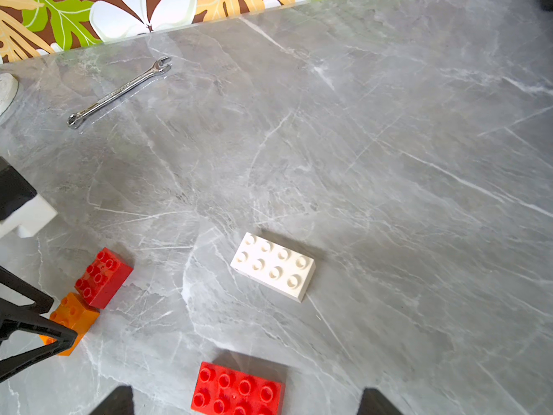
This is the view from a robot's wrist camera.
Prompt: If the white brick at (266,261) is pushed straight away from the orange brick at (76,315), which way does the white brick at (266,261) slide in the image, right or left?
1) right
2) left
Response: 1) right

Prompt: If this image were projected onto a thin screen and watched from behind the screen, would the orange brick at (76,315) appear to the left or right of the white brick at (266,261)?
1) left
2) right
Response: 2) right

